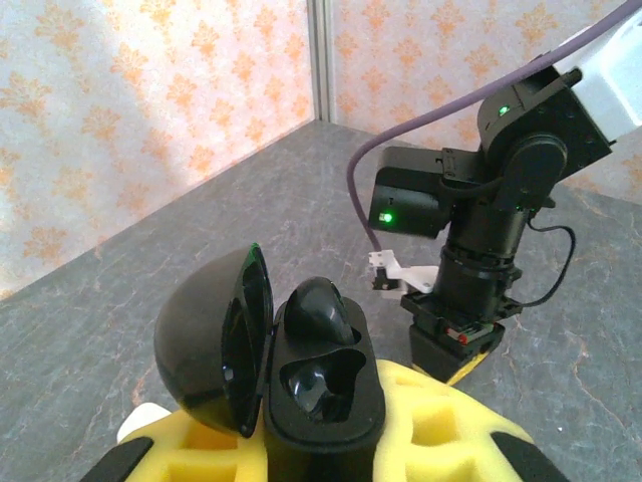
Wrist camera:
A vertical partition drawn in the image halfway between the black earbud @ (315, 315) and the round lid splits the picture in two. Which part holds the round lid: right or left?
left

If something is placed just left of the round lid in the picture, is it on the side of the round lid that faces the black earbud @ (315, 315)?
no

